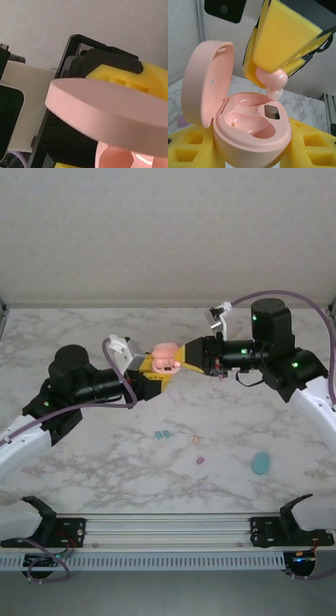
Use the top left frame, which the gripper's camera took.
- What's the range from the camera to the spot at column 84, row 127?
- 8 cm
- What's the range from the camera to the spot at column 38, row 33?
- 69 cm
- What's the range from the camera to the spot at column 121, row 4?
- 70 cm
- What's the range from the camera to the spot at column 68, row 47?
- 19 cm
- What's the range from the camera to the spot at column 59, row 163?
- 16 cm
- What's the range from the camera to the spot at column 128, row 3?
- 70 cm
